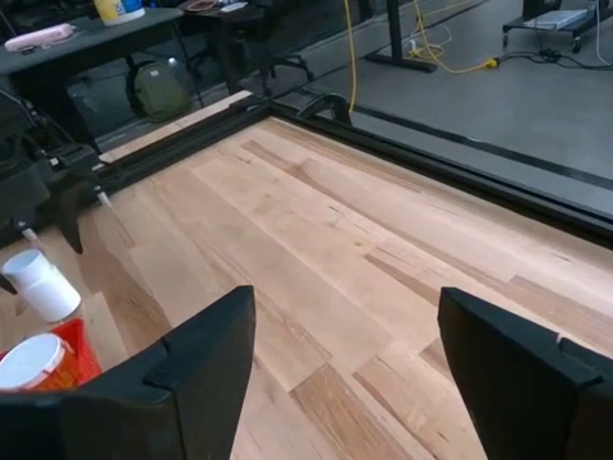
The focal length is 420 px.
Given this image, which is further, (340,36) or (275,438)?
(340,36)

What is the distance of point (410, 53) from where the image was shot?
3.432 meters

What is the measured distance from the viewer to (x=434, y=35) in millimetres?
3725

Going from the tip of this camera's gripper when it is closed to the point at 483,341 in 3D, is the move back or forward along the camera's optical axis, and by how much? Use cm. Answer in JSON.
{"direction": "back", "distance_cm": 2.7}

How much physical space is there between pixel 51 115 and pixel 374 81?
8.826 feet

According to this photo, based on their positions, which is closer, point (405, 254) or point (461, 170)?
point (405, 254)

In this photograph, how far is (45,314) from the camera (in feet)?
1.386

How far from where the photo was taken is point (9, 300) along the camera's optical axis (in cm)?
47.6

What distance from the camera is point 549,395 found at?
6.3 cm

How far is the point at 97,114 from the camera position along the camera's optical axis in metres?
3.534

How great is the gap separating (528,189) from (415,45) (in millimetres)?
3551

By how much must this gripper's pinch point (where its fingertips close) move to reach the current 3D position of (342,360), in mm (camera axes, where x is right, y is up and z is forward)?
(15, -82, 208)

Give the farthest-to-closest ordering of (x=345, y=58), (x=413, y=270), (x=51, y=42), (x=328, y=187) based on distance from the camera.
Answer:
(x=345, y=58) > (x=51, y=42) > (x=328, y=187) > (x=413, y=270)

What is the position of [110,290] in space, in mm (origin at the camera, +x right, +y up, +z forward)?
(-212, -66, 450)

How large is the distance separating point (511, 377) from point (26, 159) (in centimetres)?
38.5

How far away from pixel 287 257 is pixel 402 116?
97.08 inches

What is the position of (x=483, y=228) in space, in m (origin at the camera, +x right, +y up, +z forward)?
(0.170, 0.002, 0.393)

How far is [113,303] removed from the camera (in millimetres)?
433

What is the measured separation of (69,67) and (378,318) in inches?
40.11

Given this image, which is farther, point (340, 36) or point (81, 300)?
point (340, 36)

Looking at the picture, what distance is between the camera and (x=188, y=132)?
723mm

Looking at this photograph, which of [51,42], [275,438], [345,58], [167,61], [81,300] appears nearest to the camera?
[275,438]

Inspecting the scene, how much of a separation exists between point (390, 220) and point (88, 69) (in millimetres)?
945

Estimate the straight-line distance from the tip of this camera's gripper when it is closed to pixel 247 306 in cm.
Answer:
3.0

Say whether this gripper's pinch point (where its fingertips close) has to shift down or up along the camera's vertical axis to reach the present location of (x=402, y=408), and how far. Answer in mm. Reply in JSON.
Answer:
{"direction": "down", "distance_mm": 102}

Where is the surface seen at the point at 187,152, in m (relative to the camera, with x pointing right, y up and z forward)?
(-0.196, 0.127, 0.685)

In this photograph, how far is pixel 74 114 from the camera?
106.1 centimetres
